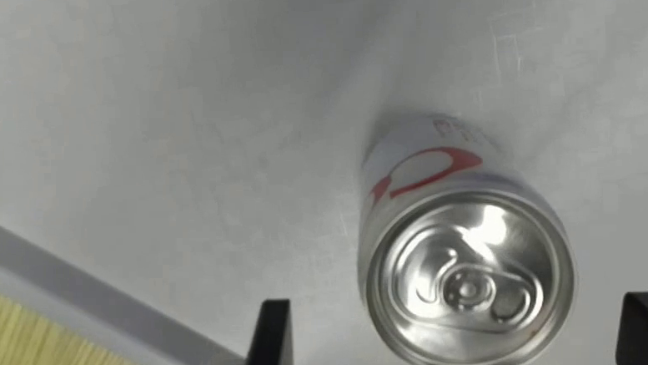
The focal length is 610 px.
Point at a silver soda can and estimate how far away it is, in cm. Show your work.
Pixel: (464, 246)
Edge pixels: (373, 320), (529, 186)
Size in pixels = √((529 - 373)² + (320 - 186)²) = 206 px
Actual size ≈ 5.3 cm
Distance from the camera = focal length · actual size / size in pixels = 610 · 5.3 / 206 = 15.7 cm
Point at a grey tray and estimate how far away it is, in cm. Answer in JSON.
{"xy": [97, 121], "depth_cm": 24.7}
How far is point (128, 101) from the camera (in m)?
0.243
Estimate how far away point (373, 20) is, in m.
0.230
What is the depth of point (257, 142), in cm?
24.8
